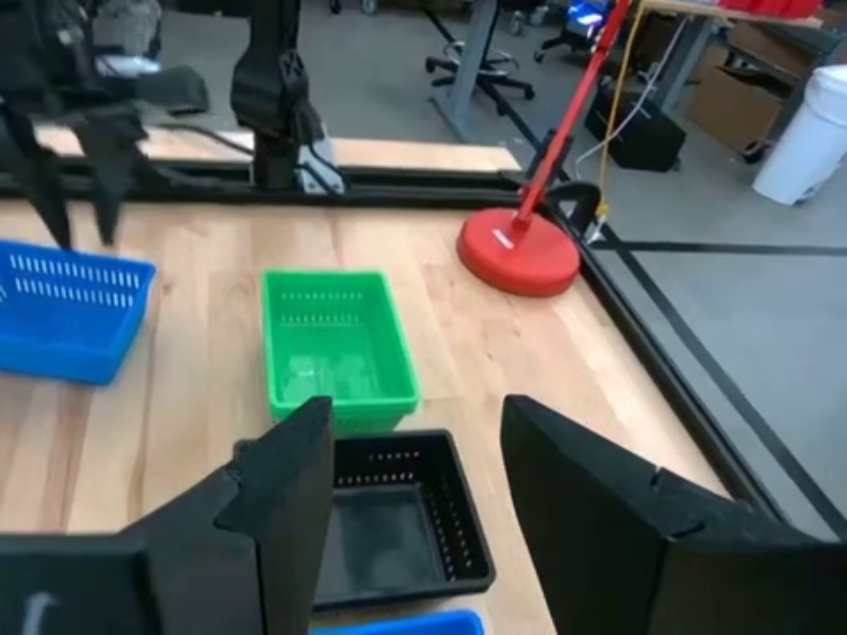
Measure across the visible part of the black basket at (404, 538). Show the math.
True size ≈ 11.2 cm
Edge pixels: (387, 434), (406, 601)
Size in pixels = √((406 - 387)² + (601 - 434)²) = 168 px
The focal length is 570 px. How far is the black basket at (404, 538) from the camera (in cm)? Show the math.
Depth = focal length × true size / size in pixels = 570 × 11.2 / 168 = 38.0 cm
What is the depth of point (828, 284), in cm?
226.2
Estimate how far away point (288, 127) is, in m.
0.630
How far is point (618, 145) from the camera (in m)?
2.744
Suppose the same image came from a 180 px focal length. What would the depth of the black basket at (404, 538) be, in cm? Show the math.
Depth = focal length × true size / size in pixels = 180 × 11.2 / 168 = 12.0 cm
